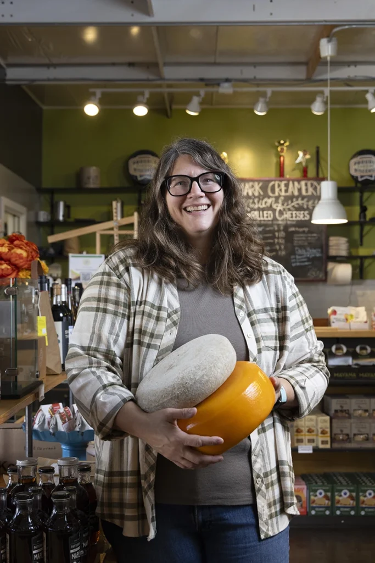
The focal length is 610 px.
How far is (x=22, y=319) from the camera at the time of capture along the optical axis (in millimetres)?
1617

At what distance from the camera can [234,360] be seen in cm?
115

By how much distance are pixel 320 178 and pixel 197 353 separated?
5155 mm

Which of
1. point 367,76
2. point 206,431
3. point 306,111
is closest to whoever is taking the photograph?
point 206,431

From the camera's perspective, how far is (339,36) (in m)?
4.56

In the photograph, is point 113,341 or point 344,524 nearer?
point 113,341

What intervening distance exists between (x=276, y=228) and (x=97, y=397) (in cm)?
500

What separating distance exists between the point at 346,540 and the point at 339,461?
72 centimetres

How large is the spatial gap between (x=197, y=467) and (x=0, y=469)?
3.60 feet

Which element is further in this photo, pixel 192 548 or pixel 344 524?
pixel 344 524

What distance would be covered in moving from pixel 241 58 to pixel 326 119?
1428 mm

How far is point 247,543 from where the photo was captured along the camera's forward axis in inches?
49.3

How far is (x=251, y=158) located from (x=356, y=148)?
104 cm

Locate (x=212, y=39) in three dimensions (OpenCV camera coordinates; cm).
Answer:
(19, -185, 468)

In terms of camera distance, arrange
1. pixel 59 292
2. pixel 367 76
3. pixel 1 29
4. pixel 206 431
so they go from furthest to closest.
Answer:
pixel 367 76 → pixel 1 29 → pixel 59 292 → pixel 206 431

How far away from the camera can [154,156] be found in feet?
19.9

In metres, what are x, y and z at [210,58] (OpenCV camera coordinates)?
(0.19, -1.86, 5.11)

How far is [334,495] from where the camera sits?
4.51 meters

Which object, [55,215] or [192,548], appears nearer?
[192,548]

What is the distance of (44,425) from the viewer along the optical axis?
6.94 ft

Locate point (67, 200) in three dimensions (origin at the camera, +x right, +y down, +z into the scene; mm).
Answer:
(-1220, -816, 6203)

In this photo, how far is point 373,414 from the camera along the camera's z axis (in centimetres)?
457

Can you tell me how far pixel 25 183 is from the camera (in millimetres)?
5676
